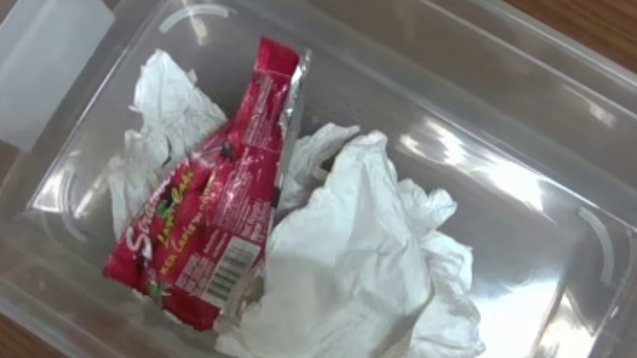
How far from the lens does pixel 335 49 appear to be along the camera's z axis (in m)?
0.315

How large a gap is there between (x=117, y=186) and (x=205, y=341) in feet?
0.298

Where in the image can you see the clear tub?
(13, 105)

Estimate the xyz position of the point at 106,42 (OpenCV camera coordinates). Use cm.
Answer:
(-11.1, -7.1, 29.5)

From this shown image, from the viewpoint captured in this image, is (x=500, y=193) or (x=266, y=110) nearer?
(x=266, y=110)

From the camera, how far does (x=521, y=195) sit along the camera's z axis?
30.3cm

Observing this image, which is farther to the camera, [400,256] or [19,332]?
[19,332]

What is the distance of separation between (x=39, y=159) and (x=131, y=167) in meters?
0.051

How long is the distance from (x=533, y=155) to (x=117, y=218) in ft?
0.723

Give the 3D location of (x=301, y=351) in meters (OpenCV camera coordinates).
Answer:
(-0.008, 0.082, 0.266)

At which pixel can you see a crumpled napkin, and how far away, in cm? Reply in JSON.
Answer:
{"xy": [360, 278], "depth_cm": 26.5}

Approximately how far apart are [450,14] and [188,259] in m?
0.158

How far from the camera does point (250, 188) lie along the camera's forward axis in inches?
10.44

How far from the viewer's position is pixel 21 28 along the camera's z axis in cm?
23.3

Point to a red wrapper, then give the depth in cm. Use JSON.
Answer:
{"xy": [207, 200], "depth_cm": 26.6}

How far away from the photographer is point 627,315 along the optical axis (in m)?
0.292

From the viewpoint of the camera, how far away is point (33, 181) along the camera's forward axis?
0.962 ft

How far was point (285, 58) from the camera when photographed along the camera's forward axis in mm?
263

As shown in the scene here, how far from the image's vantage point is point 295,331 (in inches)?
10.42

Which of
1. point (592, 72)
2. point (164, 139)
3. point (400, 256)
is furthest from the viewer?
point (164, 139)
